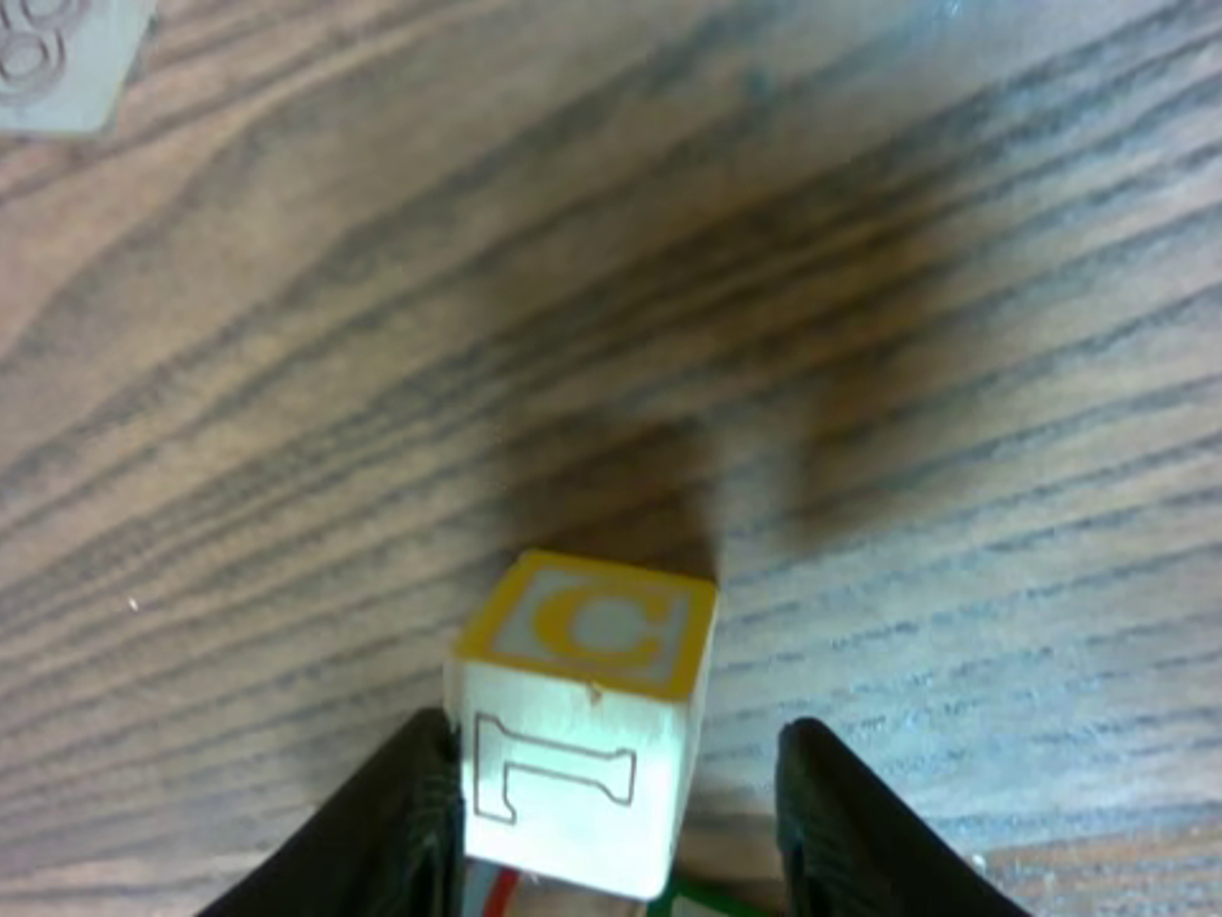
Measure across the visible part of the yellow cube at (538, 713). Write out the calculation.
True span ≈ 2.7 cm
Edges: (450, 696), (695, 744)
Span in the image = sqrt((695 - 450)^2 + (744 - 696)^2) = 250 px
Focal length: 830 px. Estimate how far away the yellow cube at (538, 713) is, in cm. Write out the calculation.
Depth = focal length * true span / span in the image = 830 * 2.7 / 250 = 9.0 cm
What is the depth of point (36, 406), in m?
0.136
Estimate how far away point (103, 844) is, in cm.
17.0
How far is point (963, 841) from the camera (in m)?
0.125
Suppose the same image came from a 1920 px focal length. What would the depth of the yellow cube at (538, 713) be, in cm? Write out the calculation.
Depth = focal length * true span / span in the image = 1920 * 2.7 / 250 = 20.7 cm
